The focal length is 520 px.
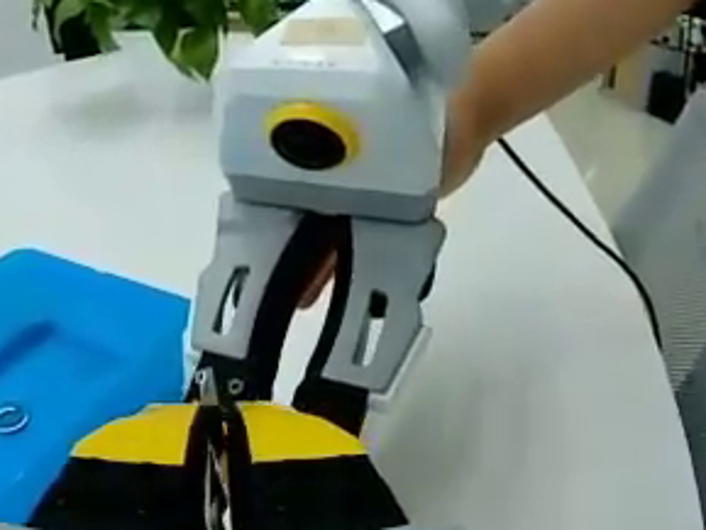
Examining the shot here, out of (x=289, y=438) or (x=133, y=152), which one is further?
(x=133, y=152)

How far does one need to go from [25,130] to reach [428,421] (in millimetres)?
671

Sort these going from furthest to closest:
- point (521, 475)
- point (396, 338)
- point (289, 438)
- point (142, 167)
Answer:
point (142, 167), point (521, 475), point (396, 338), point (289, 438)

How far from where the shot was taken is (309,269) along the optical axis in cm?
19.7

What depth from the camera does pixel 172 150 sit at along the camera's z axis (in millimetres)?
577

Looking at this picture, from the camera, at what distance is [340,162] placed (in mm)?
152

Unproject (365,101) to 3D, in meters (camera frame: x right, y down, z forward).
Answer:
(0.004, -0.044, 0.136)

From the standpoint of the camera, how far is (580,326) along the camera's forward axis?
336 millimetres

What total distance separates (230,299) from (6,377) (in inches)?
6.12

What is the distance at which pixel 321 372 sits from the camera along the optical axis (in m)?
0.163

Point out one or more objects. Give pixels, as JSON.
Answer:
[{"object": "tweezers", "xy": [218, 494]}]

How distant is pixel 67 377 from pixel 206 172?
1.074 ft

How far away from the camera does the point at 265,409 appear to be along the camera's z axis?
0.369 feet

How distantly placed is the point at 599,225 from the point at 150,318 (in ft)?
1.417

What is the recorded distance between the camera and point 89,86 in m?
0.888

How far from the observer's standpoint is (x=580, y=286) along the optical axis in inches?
14.99

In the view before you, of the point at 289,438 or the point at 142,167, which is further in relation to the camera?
the point at 142,167

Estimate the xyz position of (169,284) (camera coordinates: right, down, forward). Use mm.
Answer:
(-124, 15, 337)
